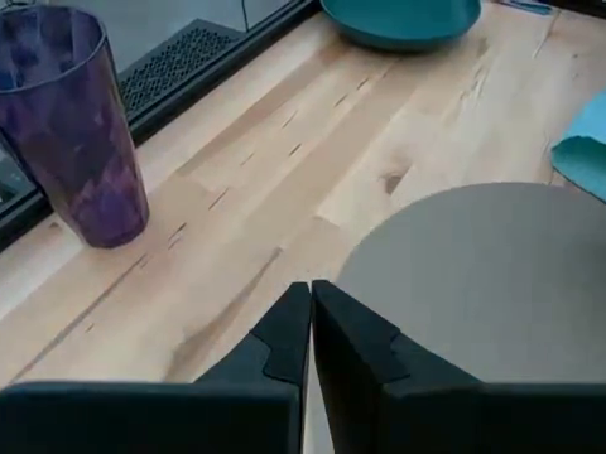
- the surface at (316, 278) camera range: 0.32 m
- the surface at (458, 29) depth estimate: 0.50 m
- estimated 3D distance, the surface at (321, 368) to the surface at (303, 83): 0.42 m
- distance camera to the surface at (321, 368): 0.09 m
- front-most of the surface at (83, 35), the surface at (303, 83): the surface at (83, 35)
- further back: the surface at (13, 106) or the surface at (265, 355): the surface at (13, 106)
